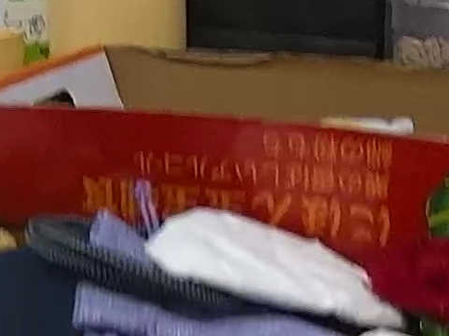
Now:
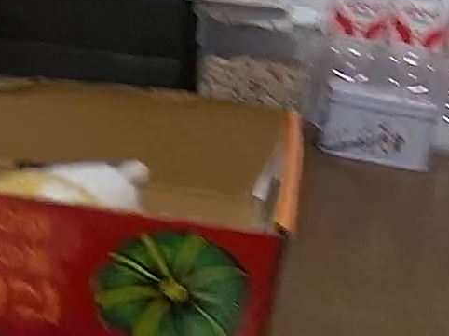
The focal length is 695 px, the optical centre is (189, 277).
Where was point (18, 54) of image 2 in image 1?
[219, 41]
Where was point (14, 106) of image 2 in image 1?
[254, 79]
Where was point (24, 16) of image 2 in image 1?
[221, 5]
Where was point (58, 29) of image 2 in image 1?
[255, 16]
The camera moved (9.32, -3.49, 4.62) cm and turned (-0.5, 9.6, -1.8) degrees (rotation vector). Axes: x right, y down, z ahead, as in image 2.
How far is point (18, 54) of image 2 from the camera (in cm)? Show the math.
In image 1: (219, 41)
Lens distortion: too large to triangulate
Estimated depth ≈ 67.6 cm
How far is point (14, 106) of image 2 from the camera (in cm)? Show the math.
In image 1: (254, 79)
Lens distortion: too large to triangulate
Estimated depth ≈ 47.6 cm
